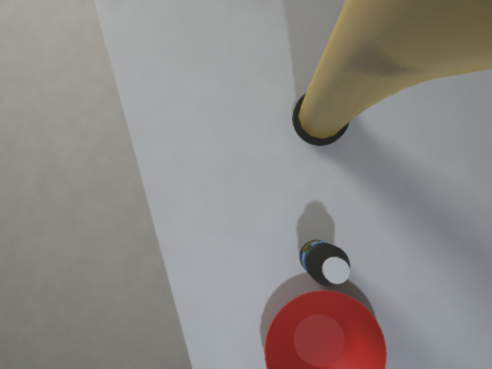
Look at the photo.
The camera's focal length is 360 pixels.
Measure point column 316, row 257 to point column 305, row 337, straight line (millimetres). 176
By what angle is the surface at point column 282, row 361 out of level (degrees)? 46
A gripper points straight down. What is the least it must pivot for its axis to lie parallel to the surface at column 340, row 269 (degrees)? 90
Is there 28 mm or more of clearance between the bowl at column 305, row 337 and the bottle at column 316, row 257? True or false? false
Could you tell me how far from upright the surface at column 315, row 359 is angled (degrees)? 90
